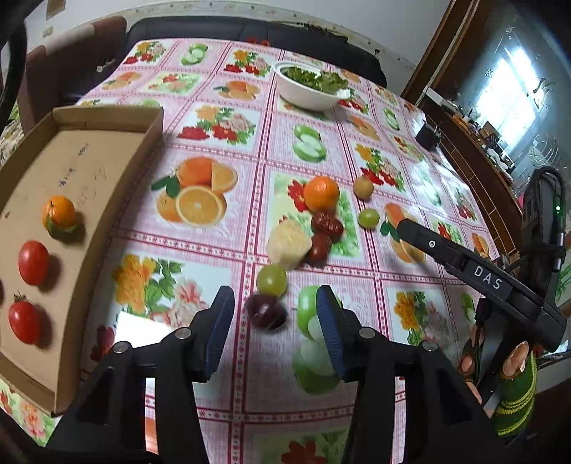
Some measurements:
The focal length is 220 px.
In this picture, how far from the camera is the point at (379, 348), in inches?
3
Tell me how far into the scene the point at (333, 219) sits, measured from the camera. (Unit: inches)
8
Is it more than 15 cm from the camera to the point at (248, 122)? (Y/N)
Y.
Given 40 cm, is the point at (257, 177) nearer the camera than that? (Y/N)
Y.
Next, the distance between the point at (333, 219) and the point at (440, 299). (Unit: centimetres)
17
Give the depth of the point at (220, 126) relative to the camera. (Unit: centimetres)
26
